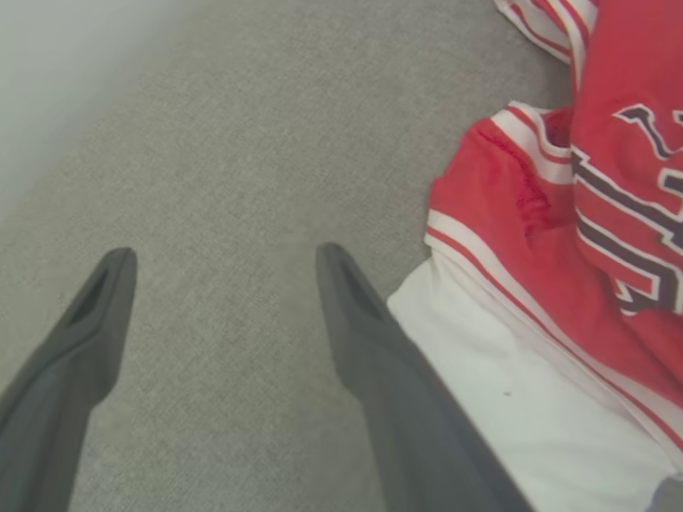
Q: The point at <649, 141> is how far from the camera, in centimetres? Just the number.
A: 20.0
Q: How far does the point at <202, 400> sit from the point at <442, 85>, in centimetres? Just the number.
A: 23.2
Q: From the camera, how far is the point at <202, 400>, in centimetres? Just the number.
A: 24.0
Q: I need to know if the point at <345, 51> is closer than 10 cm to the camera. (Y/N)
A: N
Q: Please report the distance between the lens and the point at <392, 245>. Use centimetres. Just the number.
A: 25.7
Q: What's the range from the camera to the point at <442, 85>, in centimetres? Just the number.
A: 28.7
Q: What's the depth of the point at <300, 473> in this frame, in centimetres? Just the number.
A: 22.6
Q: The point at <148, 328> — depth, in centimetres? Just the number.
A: 25.6
